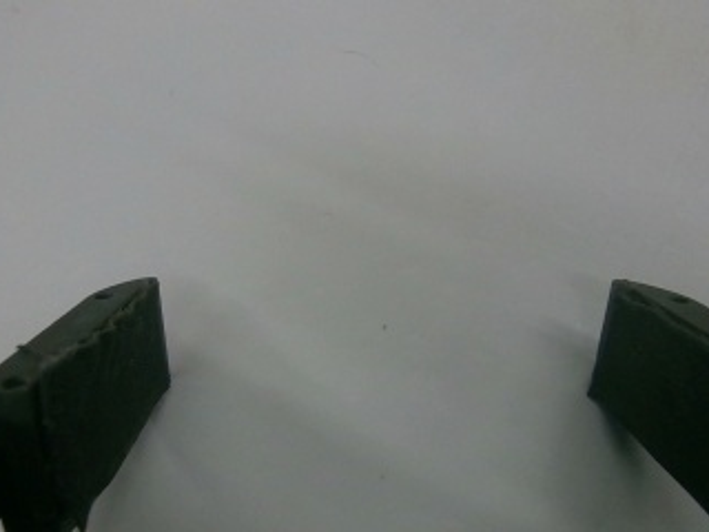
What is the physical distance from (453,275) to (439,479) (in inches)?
2.05

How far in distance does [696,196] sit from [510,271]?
61 millimetres

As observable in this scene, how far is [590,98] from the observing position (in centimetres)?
15.4

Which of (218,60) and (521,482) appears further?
(218,60)

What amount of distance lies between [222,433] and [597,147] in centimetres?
13.5

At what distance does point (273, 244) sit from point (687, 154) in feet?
0.415

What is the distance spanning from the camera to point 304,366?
0.124m

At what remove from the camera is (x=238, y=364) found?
0.408ft

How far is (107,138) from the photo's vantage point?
5.73 inches

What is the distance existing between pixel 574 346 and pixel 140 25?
6.58 inches

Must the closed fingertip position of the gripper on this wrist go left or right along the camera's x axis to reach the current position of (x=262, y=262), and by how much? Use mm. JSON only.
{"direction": "left", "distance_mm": 30}

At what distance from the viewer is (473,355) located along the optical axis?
126mm

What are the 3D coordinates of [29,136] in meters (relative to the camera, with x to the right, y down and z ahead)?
(-0.102, -0.041, 0.146)

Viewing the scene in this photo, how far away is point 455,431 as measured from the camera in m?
0.120

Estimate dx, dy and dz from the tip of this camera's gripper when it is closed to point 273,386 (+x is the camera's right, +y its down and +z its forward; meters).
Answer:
(-0.025, 0.022, 0.010)

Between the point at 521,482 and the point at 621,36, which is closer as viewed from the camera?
the point at 521,482

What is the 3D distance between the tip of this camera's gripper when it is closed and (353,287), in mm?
20

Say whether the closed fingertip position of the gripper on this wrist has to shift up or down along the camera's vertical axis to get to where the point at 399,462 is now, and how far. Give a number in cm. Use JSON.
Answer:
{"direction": "down", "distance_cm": 3.9}

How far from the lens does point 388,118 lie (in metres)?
0.150

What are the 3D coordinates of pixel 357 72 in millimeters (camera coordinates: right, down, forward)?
(1, -63, 155)

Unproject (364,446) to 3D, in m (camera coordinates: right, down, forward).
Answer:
(0.002, 0.045, 0.118)

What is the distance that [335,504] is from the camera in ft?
0.376

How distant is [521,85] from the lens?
156mm

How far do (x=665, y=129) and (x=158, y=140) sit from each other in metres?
0.156
